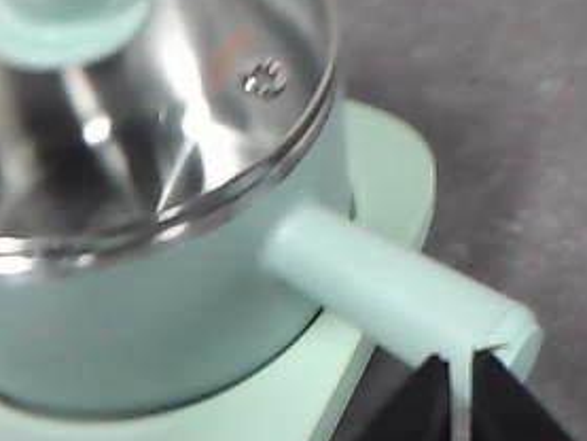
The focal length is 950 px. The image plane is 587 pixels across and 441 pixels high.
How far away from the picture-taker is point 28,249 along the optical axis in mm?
264

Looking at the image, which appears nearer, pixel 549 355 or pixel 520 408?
pixel 520 408

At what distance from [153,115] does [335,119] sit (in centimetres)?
5.7

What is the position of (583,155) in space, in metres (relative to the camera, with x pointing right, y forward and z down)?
(0.140, 0.449, -0.031)

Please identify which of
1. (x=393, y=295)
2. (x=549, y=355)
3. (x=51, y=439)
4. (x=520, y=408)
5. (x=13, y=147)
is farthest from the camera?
(x=549, y=355)

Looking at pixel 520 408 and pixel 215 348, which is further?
pixel 215 348

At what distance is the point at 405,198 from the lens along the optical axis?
1.236ft

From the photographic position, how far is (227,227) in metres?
0.275

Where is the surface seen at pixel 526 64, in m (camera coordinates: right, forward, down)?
(0.123, 0.494, -0.083)

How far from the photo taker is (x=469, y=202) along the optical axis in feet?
1.443

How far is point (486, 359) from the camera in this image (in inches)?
4.63

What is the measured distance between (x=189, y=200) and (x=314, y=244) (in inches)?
1.62

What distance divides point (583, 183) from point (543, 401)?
0.385 feet

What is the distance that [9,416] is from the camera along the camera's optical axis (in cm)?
33.6

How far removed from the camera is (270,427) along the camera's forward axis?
1.054 feet

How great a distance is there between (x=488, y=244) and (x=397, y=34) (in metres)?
0.153

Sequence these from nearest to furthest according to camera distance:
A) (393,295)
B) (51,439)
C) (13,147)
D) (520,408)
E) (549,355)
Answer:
(520,408) < (393,295) < (13,147) < (51,439) < (549,355)

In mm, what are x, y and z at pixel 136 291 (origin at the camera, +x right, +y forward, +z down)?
(-42, 277, 19)

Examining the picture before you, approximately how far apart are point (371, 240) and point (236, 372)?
2.93 inches

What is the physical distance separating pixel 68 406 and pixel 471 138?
231 millimetres

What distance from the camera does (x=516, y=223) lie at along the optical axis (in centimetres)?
42.9

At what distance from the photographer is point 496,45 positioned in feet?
1.663
